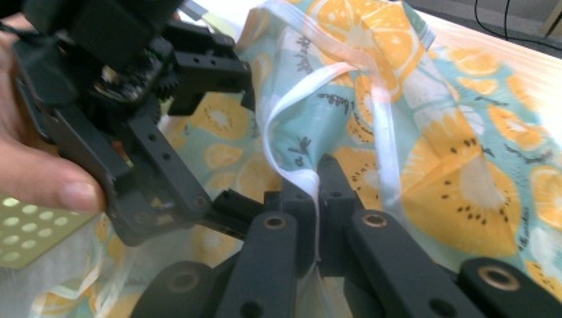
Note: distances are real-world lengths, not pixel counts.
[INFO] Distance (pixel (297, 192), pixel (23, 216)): 25.5 centimetres.
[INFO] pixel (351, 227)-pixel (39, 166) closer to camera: Pixel (351, 227).
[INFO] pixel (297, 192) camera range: 8.4 centimetres.
